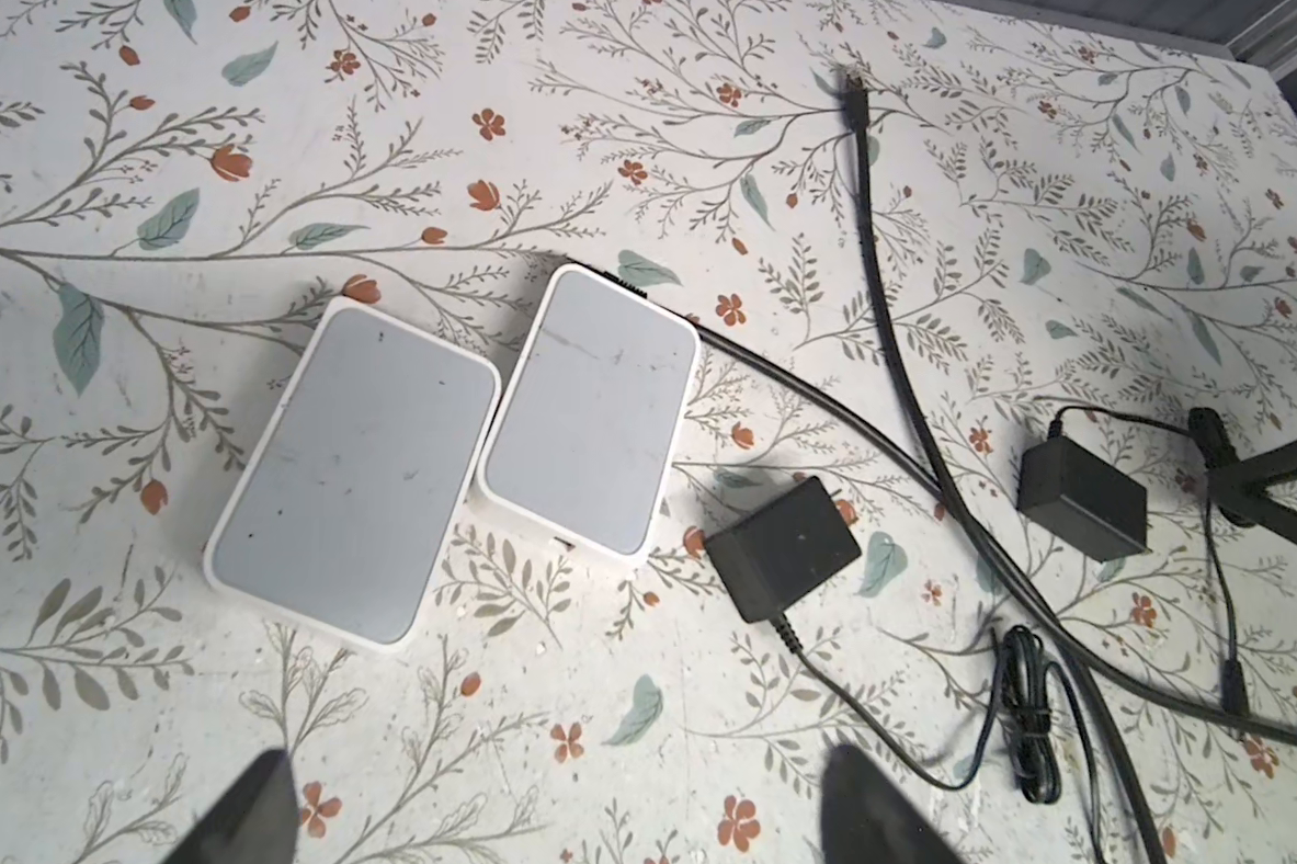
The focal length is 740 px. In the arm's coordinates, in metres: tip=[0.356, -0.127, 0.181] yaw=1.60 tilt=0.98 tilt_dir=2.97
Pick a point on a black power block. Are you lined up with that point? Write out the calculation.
Black power block: pixel (1079, 497)
Going straight down, the gripper lands at: (402, 794)
Error right in the image ≈ 0.298 m
Error up in the image ≈ 0.109 m
Image right, in the arm's axes = (cos(yaw), sin(yaw)) = (cos(1.60), sin(1.60)) = (-0.029, 1.000)
Image up, in the arm's axes = (-sin(yaw), cos(yaw)) = (-1.000, -0.029)
Move = error right · image right + error up · image up = 0.298 · (-0.029, 1.000) + 0.109 · (-1.000, -0.029) = (-0.118, 0.295) m
Target = tip + move = (0.356, -0.127) + (-0.118, 0.295) = (0.238, 0.168) m
Length of the move = √((-0.118)² + 0.295²) = 0.318 m
Lined up (within 0.02 m)? 0.318 ≥ 0.02, so no
